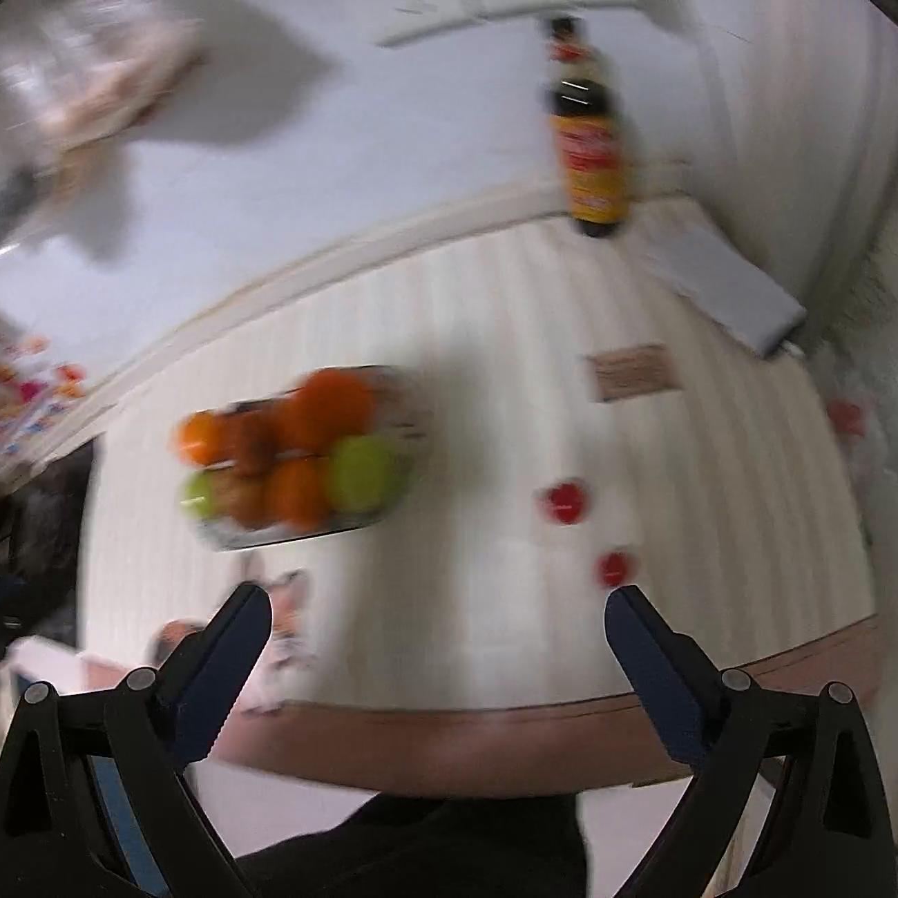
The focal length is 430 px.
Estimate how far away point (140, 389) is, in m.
0.60
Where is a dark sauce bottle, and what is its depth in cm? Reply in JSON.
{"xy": [595, 126], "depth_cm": 26.2}
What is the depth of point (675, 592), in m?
0.27
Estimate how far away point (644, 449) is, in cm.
31.3
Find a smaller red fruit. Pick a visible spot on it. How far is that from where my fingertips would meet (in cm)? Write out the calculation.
Where the fingertips would meet: at (439, 587), depth: about 12.9 cm
Smaller red fruit: at (568, 500), depth: about 30.0 cm
Ahead = object depth - fingertip depth = 30.0 - 12.9 = 17.1 cm
Right of the fingertips: about 9.5 cm
Down from the fingertips: about -1.4 cm
Total distance = sqrt(ahead^2 + right^2 + down^2) = sqrt(17.1^2 + 9.5^2 + (-1.4)^2) = 19.6 cm
